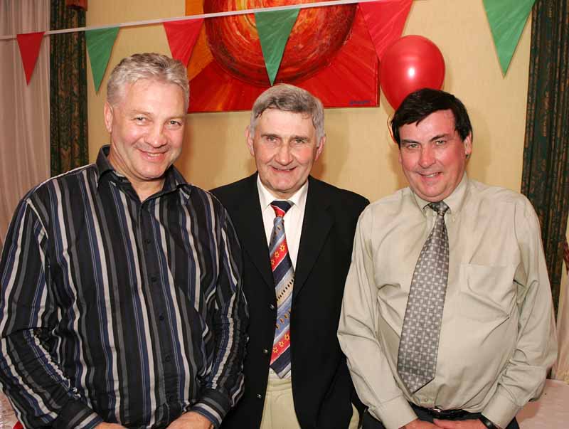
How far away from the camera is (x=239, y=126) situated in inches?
155

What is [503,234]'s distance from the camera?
1697 millimetres

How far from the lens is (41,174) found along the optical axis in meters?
4.58

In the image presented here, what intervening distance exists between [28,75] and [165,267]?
3.67 m

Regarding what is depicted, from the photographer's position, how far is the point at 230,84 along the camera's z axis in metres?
3.83

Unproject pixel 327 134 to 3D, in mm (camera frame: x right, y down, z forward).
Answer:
(307, -573, 3631)

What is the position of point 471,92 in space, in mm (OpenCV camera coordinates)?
(1203, -783, 3279)

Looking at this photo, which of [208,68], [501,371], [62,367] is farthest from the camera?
[208,68]

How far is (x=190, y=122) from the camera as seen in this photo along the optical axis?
410cm

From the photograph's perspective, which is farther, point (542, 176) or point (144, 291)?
point (542, 176)

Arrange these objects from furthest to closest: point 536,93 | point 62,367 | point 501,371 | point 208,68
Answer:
point 208,68 > point 536,93 > point 501,371 > point 62,367

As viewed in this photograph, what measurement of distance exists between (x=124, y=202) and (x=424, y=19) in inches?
103

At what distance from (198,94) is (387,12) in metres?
1.53

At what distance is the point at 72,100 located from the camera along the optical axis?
4383 millimetres

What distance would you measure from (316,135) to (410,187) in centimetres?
41

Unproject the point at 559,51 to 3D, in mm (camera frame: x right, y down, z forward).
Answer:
(1644, -974, 3045)

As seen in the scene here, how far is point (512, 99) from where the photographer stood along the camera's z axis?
127 inches

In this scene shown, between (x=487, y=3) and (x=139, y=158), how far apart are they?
8.31 ft

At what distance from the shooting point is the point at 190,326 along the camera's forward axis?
59.1 inches

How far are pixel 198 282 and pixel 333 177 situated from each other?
88.8 inches

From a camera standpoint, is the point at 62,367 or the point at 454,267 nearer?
the point at 62,367

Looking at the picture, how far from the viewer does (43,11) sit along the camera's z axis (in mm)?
4422
